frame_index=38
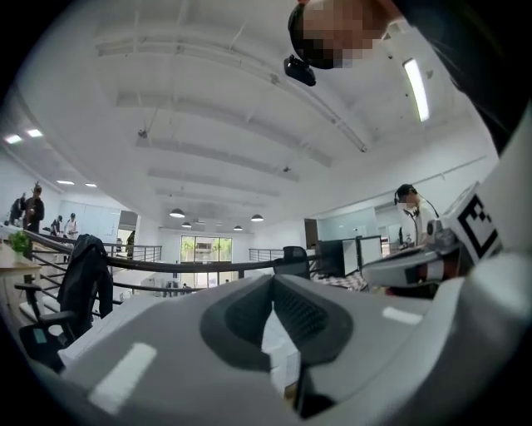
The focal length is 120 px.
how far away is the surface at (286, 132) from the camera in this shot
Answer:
2.46 m
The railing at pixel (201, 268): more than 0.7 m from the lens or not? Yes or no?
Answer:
Yes
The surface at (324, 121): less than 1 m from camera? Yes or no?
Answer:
No
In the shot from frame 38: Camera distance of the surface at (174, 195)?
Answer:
3.92 m
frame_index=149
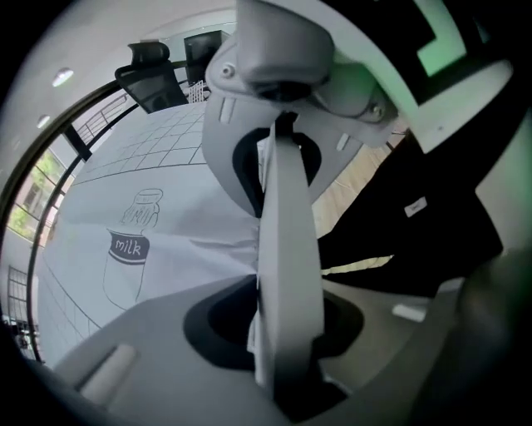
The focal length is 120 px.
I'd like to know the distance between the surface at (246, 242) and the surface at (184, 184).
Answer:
0.13 m
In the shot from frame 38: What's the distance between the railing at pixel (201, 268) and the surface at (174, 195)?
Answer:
4.17 m
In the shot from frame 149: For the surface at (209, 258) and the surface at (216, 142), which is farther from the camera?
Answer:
The surface at (209, 258)
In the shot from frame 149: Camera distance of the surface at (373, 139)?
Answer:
0.05 m
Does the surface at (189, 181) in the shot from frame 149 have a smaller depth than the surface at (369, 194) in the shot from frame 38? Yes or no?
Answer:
Yes
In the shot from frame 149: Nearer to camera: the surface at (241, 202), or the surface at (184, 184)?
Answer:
The surface at (241, 202)
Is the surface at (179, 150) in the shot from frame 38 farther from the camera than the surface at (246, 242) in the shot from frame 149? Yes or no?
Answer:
Yes
